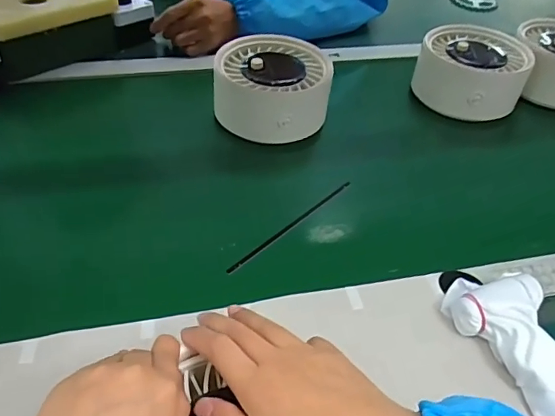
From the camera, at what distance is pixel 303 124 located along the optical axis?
1.874 feet

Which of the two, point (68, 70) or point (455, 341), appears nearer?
point (455, 341)

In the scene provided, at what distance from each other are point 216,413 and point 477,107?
0.525 m

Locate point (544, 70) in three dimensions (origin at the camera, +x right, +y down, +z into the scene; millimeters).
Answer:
(353, -183, 657)

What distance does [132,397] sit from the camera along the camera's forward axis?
22.0cm

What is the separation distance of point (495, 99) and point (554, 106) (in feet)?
0.381

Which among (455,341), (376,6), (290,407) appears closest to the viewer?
(290,407)

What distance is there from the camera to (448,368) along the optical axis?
38.9 centimetres

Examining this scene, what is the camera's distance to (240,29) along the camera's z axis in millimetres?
747

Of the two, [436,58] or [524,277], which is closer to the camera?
[524,277]

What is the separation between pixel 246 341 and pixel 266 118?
0.329 metres

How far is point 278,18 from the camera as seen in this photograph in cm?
73.9

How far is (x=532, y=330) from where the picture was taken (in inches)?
14.71

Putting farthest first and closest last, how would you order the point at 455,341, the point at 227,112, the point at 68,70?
the point at 68,70 → the point at 227,112 → the point at 455,341

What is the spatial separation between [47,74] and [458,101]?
21.17 inches

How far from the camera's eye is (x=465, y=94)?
62.3cm

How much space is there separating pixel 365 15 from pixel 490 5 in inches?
12.46

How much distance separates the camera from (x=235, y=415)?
0.830 feet

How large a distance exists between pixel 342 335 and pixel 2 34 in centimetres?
54.0

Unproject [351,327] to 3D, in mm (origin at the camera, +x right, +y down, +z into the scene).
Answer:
(62, 100, 409)

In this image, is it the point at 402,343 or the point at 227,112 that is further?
the point at 227,112

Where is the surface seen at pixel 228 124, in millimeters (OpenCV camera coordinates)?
(-60, -101, 584)

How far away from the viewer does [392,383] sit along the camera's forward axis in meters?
0.390
